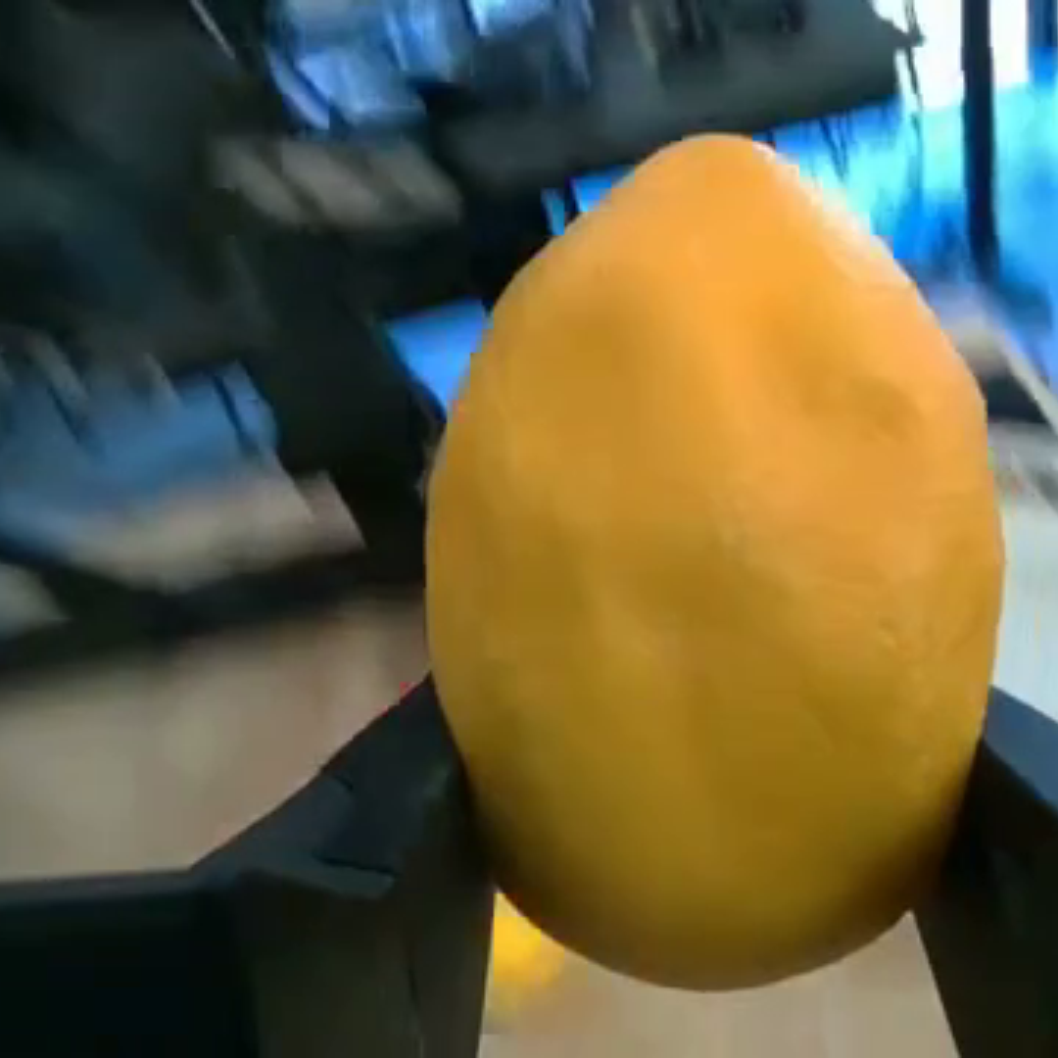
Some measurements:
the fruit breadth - 0.05 m
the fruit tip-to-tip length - 0.07 m
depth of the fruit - 0.07 m
